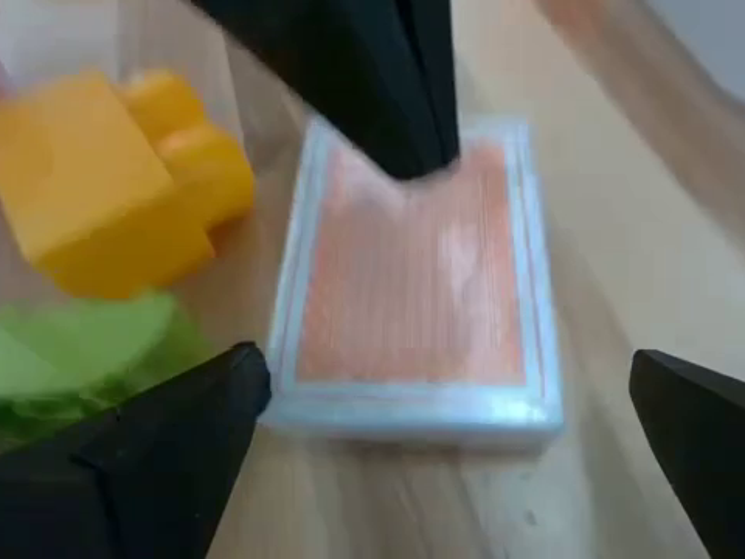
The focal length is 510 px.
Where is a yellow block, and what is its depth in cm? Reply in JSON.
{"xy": [120, 176], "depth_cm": 12.8}
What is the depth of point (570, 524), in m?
0.111
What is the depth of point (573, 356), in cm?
13.2
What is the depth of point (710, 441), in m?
0.083
